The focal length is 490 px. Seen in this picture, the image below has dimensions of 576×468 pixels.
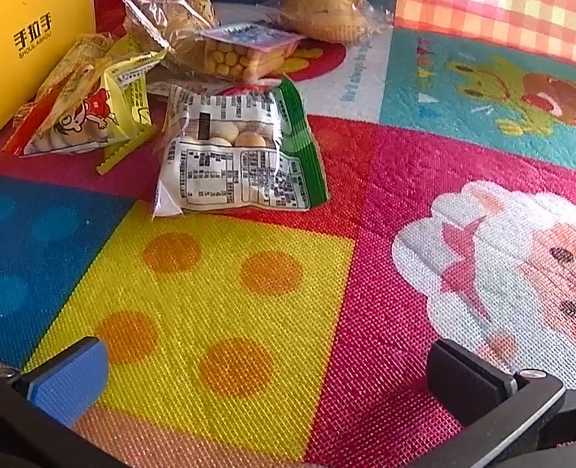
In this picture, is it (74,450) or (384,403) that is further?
(384,403)

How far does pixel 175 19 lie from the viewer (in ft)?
0.85

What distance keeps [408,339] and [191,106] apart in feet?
0.43

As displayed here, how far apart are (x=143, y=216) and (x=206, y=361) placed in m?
0.08

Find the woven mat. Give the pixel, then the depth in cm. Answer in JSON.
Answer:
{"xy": [489, 128], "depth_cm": 27.5}

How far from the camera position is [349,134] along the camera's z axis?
0.26 m

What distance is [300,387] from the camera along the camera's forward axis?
149 mm

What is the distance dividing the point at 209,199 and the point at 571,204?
18.2 centimetres

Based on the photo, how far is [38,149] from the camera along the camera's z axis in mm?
215

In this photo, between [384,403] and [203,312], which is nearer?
[384,403]

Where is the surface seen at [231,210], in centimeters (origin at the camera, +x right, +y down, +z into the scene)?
(-2.3, -1.0, 20.4)

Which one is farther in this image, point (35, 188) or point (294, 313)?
point (35, 188)

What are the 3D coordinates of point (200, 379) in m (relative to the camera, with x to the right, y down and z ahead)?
(-0.028, 0.047, 0.149)

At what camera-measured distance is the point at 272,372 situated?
15.2cm

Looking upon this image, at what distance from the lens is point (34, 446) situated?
63 mm

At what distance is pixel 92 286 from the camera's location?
17.6 cm

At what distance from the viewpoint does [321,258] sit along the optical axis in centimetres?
19.0

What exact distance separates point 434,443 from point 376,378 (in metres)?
0.03
